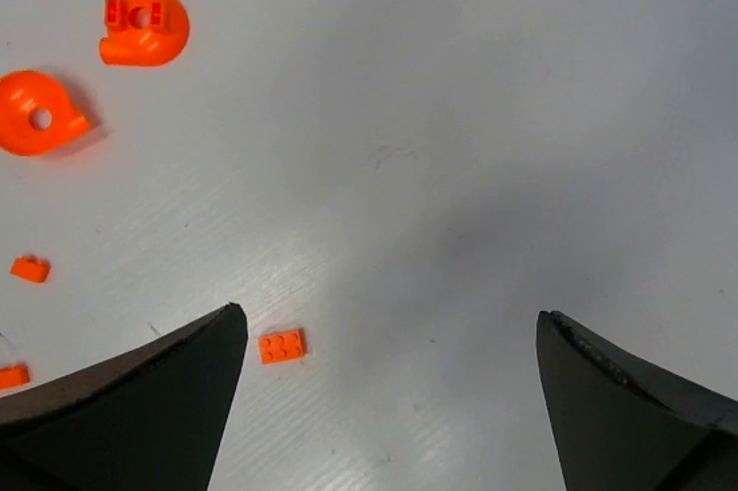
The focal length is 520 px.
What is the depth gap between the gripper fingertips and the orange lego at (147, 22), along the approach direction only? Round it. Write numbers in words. Twenty-one centimetres.
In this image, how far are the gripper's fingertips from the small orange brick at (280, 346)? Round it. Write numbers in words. Seventeen centimetres.
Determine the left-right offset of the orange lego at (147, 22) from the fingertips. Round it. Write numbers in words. Left: fifteen centimetres.
